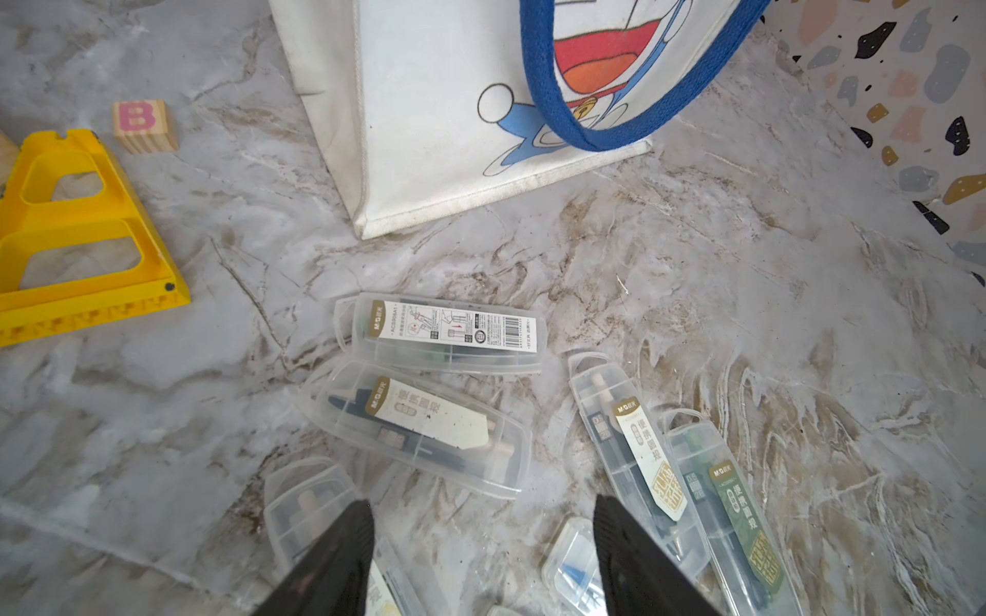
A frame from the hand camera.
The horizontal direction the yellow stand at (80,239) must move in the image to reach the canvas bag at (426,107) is right.
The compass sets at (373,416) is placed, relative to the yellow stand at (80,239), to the right in this shot.
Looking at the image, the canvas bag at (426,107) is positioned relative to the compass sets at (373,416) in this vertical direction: up.
